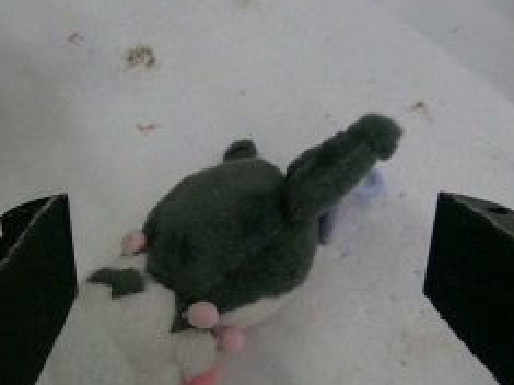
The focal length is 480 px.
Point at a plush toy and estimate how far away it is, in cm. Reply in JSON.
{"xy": [208, 270], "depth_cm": 14.7}
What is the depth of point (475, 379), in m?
0.164
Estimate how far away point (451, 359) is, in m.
0.168
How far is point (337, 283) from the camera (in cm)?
19.0
